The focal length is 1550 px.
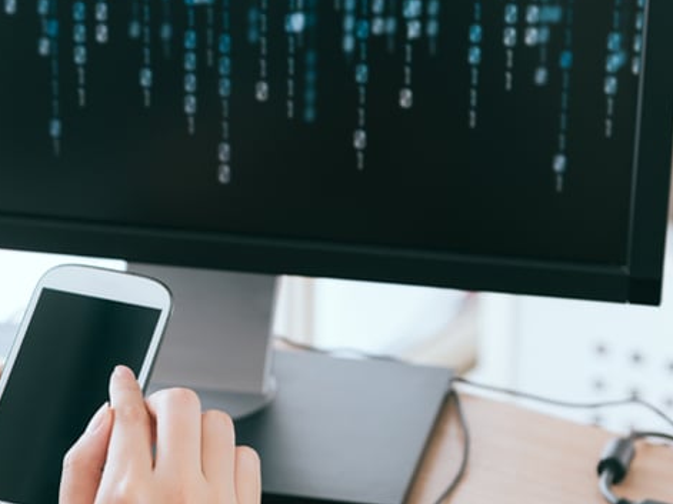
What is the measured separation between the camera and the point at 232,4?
2.81 ft

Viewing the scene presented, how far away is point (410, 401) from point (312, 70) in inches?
10.5

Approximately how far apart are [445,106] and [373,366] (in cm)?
27

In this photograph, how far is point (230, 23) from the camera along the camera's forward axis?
860 mm

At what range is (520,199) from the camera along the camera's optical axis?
0.87 metres

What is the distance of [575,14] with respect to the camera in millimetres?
831

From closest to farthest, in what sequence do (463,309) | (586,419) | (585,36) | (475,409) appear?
(585,36) < (475,409) < (586,419) < (463,309)

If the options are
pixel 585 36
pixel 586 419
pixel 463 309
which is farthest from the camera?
pixel 463 309

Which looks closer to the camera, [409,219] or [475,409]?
[409,219]

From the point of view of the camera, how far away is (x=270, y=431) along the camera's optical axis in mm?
967

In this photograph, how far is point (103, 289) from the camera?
31.3 inches

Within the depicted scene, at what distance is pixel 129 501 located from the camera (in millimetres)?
629

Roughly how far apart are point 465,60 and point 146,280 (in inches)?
8.4

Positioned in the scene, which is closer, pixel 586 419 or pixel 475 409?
pixel 475 409

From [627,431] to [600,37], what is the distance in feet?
1.02

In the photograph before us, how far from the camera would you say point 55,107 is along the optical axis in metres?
0.90

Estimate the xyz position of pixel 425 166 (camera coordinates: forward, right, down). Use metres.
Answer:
(0.87, 0.05, -0.05)

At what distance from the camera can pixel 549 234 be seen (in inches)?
34.3

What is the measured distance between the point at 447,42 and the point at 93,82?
0.67ft

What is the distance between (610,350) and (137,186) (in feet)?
4.55

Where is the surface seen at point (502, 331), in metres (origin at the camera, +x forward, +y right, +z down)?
(2.27, 0.24, 0.12)

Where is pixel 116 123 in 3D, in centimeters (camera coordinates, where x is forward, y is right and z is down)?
(89, -13, -7)

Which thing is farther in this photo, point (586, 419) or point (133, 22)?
point (586, 419)
